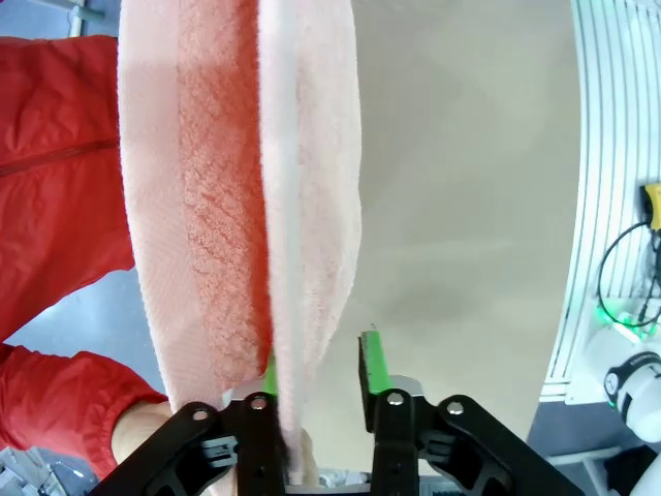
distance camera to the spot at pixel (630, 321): 0.558 m
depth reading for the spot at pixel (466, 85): 0.423 m
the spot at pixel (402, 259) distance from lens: 0.496 m
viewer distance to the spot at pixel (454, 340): 0.512 m
